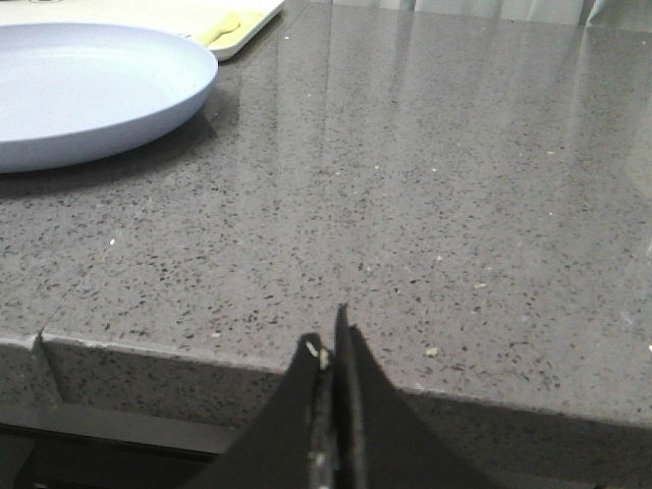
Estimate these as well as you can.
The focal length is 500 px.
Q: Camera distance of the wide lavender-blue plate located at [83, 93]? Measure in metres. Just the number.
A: 0.360
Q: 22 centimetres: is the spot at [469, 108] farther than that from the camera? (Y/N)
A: Y
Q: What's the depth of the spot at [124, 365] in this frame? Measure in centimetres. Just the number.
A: 18.0
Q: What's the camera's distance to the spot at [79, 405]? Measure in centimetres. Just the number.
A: 19.3
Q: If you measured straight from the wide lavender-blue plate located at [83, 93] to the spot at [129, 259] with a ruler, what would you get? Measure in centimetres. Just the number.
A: 20.1
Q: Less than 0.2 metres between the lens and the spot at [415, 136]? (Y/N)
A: N
